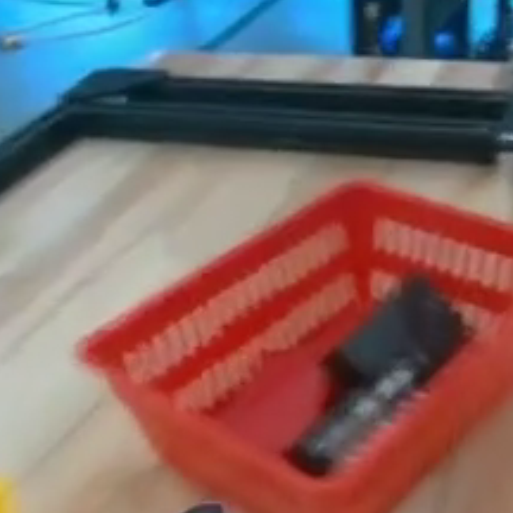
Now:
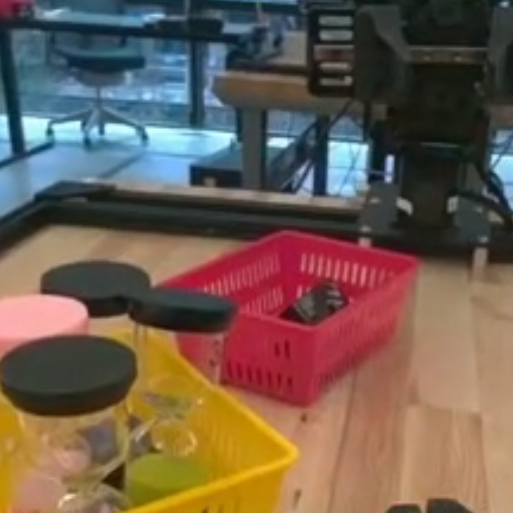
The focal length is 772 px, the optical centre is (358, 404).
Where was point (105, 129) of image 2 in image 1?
out of view
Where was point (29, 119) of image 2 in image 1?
out of view
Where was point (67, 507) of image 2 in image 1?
out of view
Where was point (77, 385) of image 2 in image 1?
out of view
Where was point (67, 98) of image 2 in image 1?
out of view
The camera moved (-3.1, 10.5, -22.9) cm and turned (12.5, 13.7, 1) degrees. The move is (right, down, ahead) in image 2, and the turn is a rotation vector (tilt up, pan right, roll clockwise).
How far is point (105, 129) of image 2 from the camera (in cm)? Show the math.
Same point in image 1: out of view, so can't triangulate
Depth by eye ≈ 485.8 cm
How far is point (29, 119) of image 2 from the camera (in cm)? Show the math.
Same point in image 1: out of view, so can't triangulate
Depth by eye ≈ 478.5 cm
